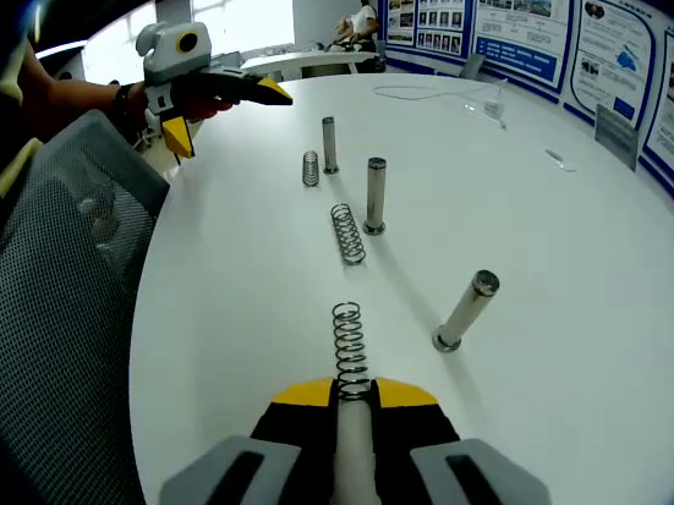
Input: I wonder if the surface at (x=510, y=278) is further away from the camera than the surface at (x=513, y=195).
Output: nope
Input: I wonder if the surface at (x=196, y=274) is further away from the camera than the surface at (x=142, y=339).
Output: yep
Input: I wonder if the surface at (x=515, y=250) is further away from the camera than the surface at (x=214, y=335).
Output: yep
Input: Let me know the depth of the surface at (x=488, y=344). Report lengths in cm. Digits only.
Output: 12.5
Input: What's the 3D distance the surface at (x=196, y=274) to the surface at (x=488, y=344) (cm)? Digits only.
Output: 20.4
Input: The surface at (x=513, y=195) from the surface at (x=214, y=335), distance (cm)? Digits only.
Output: 29.9
Input: How far from the surface at (x=142, y=339) is the surface at (x=510, y=278) (cm)? Digits only.
Output: 26.8
